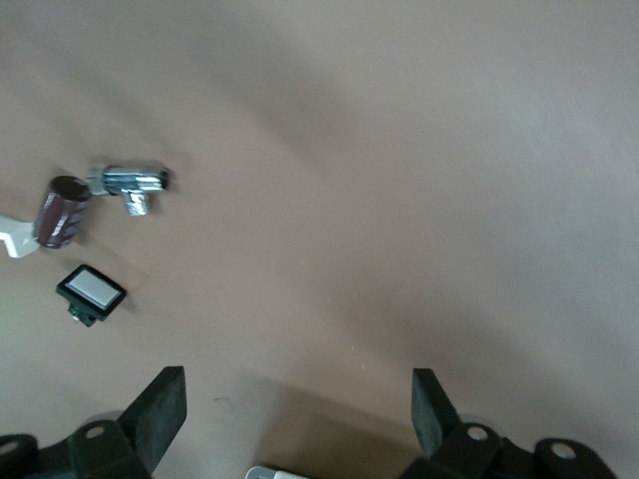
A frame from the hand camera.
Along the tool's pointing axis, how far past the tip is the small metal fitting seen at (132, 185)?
135 mm
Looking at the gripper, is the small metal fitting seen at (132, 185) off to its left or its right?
Left
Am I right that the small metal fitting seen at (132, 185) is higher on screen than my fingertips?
Yes
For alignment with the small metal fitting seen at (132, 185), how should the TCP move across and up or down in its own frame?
Left 134 mm / up 95 mm
